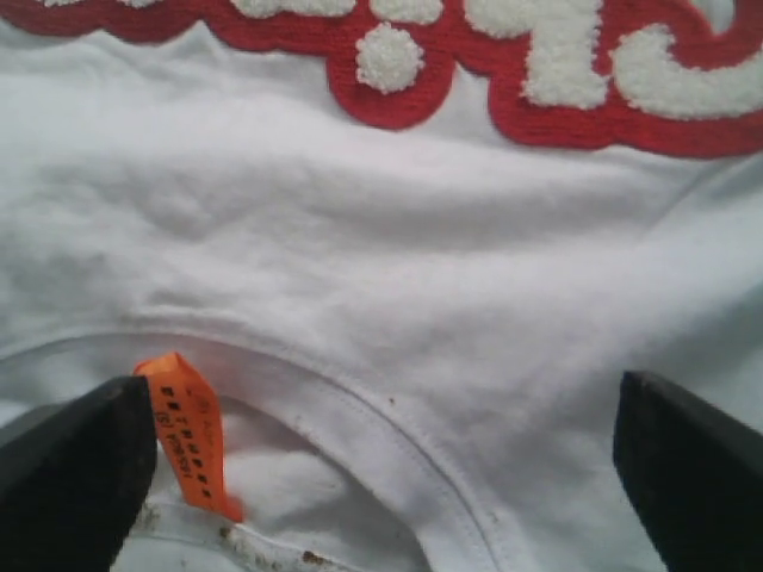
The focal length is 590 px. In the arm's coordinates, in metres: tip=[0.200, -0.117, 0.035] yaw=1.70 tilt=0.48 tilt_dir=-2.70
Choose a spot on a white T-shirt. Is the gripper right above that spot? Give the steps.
White T-shirt: pixel (414, 309)
Where the gripper would land: (407, 392)
Offset right in the image ≈ 0.002 m
Offset up in the image ≈ 0.022 m
Image right, in the arm's axes = (cos(yaw), sin(yaw)) = (cos(1.70), sin(1.70)) = (-0.129, 0.992)
Image up, in the arm's axes = (-sin(yaw), cos(yaw)) = (-0.992, -0.129)
Move = offset right * image right + offset up * image up = 0.002 * (-0.129, 0.992) + 0.022 * (-0.992, -0.129) = (-0.022, -0.001) m
Goal = tip + move = (0.200, -0.117) + (-0.022, -0.001) = (0.178, -0.118) m
Distance to move = sqrt((-0.022)^2 + (-0.001)^2) = 0.022 m
Lined up (within 0.02 m)? 0.022 >= 0.02, so no
